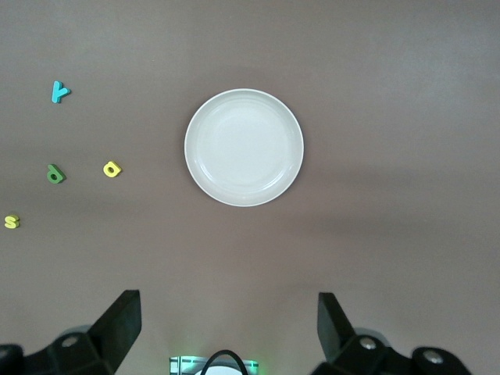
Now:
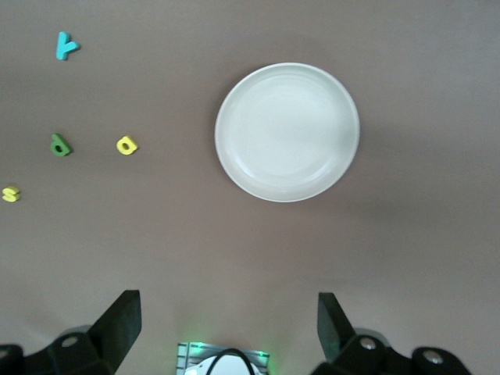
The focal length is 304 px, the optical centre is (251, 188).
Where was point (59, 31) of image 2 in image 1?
[54, 81]
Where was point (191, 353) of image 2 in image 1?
[182, 369]
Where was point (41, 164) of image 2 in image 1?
[39, 192]
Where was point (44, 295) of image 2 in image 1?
[41, 319]
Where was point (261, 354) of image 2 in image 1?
[251, 363]
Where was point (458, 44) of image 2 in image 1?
[373, 64]
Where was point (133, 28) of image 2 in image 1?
[113, 73]
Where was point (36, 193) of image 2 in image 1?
[34, 219]
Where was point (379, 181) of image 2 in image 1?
[330, 182]
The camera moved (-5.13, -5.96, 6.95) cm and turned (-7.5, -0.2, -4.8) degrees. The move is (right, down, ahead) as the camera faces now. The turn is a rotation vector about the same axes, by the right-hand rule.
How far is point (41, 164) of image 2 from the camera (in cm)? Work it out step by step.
Match in image 1: (39, 192)
Lens distortion: small
With the camera's turn undone = (39, 192) rotated by (7.5, 0.2, 4.8) degrees = (40, 134)
Disparity in y = 134 - 164 = -30 px
Pixels from centre = 134 - 188 = -54 px
Depth = (focal length * move down - pixels from centre * move ahead) / disparity = (304 * (-5.96) - (-54) * 6.95) / (-30) = (-1811.84 - (-375.3)) / (-30) = -1436.54 / (-30) = 47.9 cm
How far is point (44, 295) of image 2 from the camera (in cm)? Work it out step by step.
Match in image 1: (41, 319)
Lens distortion: small
With the camera's turn undone = (41, 319) rotated by (7.5, 0.2, 4.8) degrees = (43, 257)
Disparity in y = 257 - 295 = -38 px
Pixels from centre = 257 - 188 = 69 px
Depth = (focal length * move down - pixels from centre * move ahead) / disparity = (304 * (-5.96) - 69 * 6.95) / (-38) = (-1811.84 - 479.55) / (-38) = -2291.39 / (-38) = 60.3 cm
